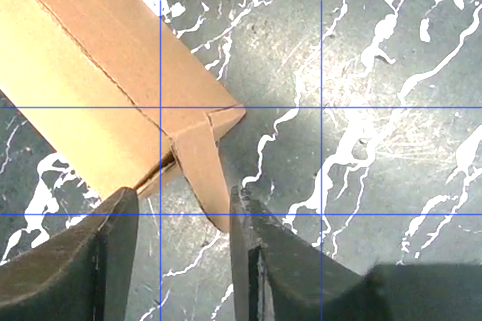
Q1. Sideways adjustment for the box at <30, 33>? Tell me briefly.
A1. For the box at <30, 33>: 5.7 cm to the left.

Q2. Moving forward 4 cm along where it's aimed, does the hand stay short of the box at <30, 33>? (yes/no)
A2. yes

